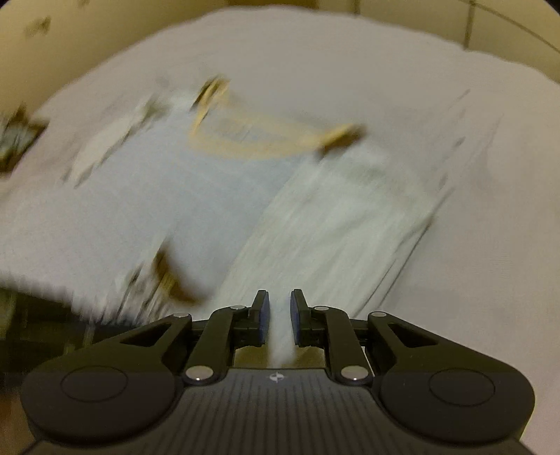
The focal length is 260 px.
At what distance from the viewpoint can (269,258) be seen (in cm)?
18.6

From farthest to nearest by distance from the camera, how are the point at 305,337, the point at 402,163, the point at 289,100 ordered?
1. the point at 289,100
2. the point at 402,163
3. the point at 305,337

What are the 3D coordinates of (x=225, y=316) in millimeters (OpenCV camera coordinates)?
(-21, 28, 90)

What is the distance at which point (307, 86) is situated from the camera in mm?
319

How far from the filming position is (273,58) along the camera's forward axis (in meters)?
0.381

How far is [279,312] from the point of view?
15.4 cm

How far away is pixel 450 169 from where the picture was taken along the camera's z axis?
21.4 cm

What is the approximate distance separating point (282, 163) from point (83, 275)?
8.77 inches

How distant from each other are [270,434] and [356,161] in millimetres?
228

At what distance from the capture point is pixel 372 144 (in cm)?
24.3

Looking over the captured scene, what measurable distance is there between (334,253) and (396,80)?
31.3 cm

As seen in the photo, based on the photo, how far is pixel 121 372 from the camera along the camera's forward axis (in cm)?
4.9

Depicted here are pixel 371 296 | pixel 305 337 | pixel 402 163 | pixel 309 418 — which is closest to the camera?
pixel 309 418

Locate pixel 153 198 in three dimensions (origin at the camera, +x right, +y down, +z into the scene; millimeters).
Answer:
(-132, -41, 239)

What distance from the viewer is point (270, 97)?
0.311 m

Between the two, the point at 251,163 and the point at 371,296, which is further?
the point at 251,163

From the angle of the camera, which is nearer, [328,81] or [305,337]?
[305,337]

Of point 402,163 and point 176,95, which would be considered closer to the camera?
point 402,163

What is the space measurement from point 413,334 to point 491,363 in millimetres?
29

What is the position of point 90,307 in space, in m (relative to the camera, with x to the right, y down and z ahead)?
(-0.171, 0.061, 0.180)

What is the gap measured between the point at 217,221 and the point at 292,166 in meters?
0.083

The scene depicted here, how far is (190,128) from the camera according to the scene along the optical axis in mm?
294

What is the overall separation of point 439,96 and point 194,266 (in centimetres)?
38.4
